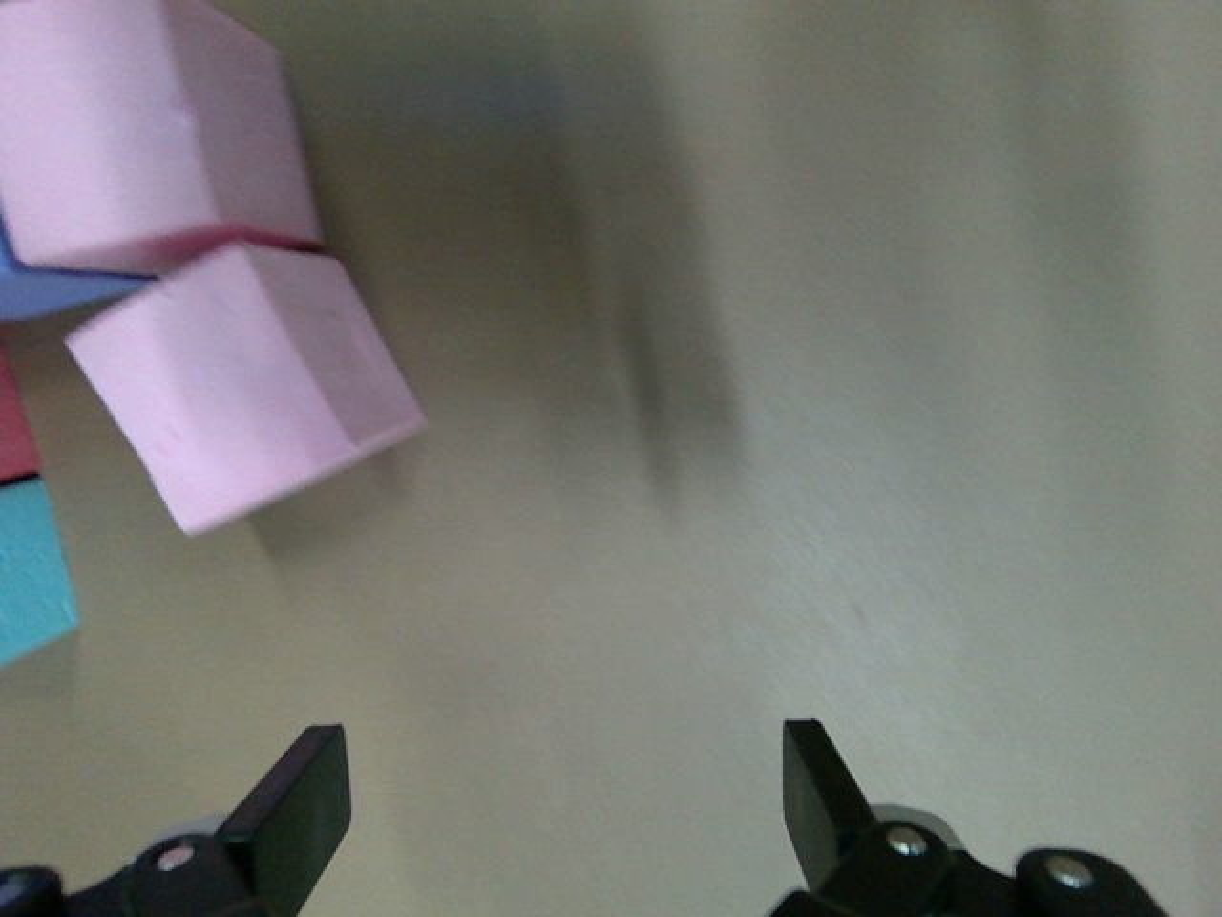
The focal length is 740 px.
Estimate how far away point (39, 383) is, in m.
0.27
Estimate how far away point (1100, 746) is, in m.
0.26
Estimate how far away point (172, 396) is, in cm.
19.7
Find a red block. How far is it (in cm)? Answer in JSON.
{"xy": [20, 457], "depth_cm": 26.7}
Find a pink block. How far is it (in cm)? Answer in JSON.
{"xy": [249, 377], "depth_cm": 19.4}
